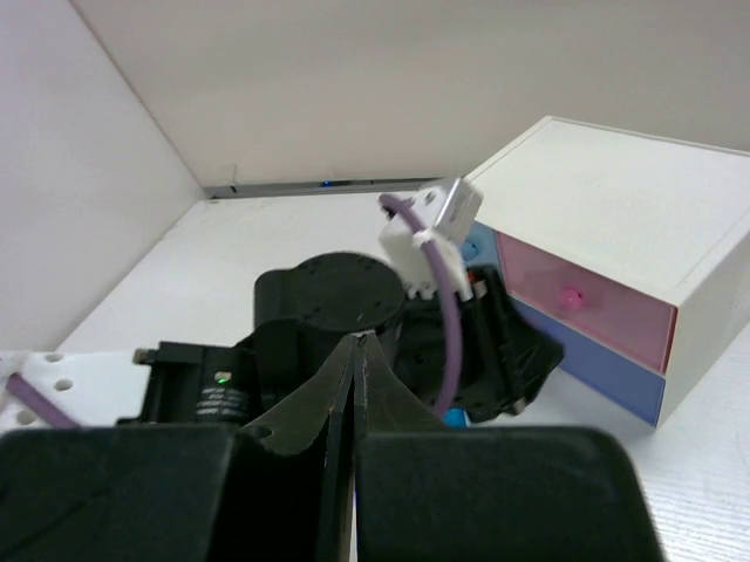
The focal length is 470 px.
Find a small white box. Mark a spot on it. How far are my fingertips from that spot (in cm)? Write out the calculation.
Where the fingertips would meet: pixel (360, 344), depth: about 14.9 cm
Small white box: pixel (621, 225), depth: about 34.4 cm
Ahead = object depth - fingertip depth = 34.4 - 14.9 = 19.5 cm
Right of the fingertips: about 18.8 cm
Down from the fingertips: about -6.4 cm
Straight-line distance = sqrt(ahead^2 + right^2 + down^2) = sqrt(19.5^2 + 18.8^2 + (-6.4)^2) = 27.8 cm
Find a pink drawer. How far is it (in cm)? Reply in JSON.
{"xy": [615, 315], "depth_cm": 33.5}
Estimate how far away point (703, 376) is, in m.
0.409
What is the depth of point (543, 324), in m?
0.425
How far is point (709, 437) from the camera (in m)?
0.372
